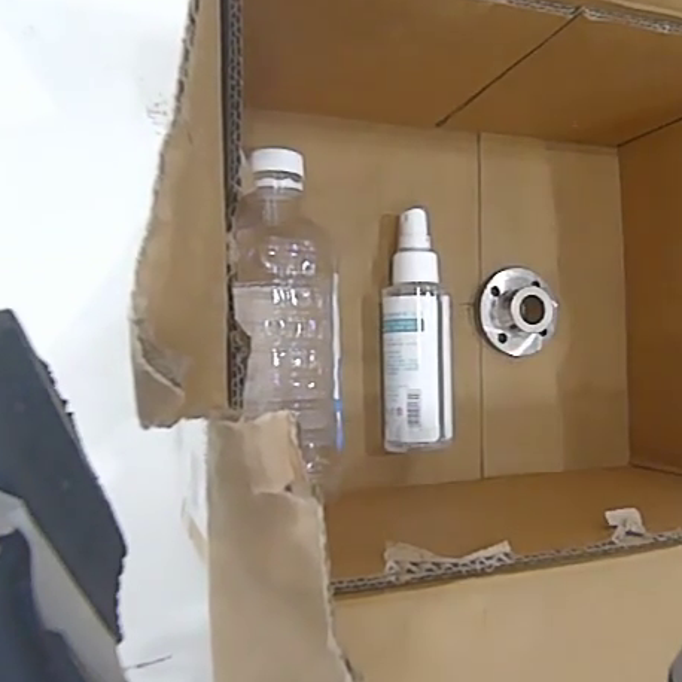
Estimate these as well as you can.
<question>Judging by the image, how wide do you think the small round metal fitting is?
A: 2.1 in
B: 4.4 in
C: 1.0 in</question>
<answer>A</answer>
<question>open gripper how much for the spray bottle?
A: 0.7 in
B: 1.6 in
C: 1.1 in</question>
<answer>B</answer>
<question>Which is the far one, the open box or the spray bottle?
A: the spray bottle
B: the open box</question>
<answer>A</answer>
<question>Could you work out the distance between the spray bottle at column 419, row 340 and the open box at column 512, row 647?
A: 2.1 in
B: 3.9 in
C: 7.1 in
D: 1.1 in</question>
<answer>C</answer>
